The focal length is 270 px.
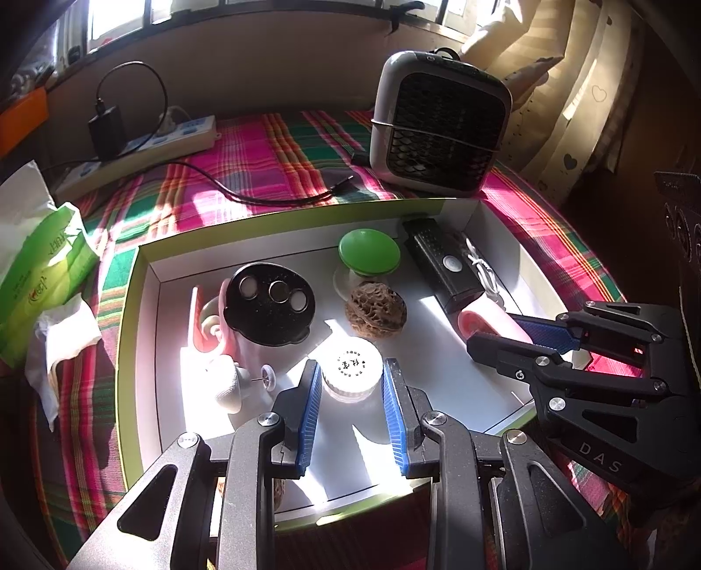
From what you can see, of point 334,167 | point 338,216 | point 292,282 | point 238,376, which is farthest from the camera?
point 334,167

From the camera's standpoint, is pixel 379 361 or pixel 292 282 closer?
pixel 379 361

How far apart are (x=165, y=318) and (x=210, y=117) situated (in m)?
0.30

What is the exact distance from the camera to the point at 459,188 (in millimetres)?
223

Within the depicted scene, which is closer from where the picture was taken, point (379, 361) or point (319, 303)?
point (379, 361)

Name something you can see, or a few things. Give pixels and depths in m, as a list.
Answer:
- wrinkled brown nut [375, 311]: 0.127 m
- shallow box [144, 280]: 0.123 m
- black oval lid [269, 304]: 0.129 m
- small white ribbed jar [348, 367]: 0.113 m
- plaid-covered table [271, 144]: 0.276 m

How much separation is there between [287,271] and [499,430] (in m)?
0.14

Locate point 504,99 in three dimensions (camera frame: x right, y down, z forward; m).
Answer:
(0.128, -0.164, 0.150)

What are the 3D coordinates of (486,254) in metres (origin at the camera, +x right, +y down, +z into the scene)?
(0.108, -0.035, 0.193)

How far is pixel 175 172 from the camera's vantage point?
0.744 ft

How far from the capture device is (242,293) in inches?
4.88

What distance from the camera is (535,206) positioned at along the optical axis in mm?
285

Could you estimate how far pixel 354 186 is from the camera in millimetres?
233

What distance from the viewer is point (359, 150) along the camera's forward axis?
11.24 inches

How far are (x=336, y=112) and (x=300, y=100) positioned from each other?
3.24 inches

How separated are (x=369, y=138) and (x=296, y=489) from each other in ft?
1.22

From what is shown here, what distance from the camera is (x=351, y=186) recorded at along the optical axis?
9.14 inches

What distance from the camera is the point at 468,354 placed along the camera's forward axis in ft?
0.48
